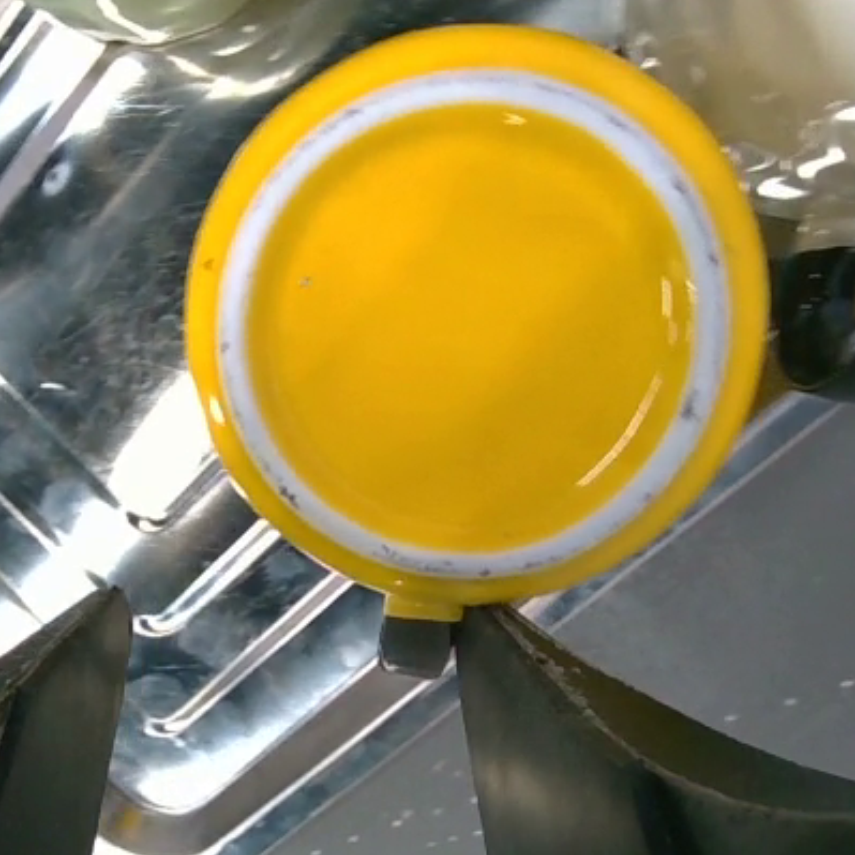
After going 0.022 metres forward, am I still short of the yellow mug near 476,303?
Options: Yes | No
No
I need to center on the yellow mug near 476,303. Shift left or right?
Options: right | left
right
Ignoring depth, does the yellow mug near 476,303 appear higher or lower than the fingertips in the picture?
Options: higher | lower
higher
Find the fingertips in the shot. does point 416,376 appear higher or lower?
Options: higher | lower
higher
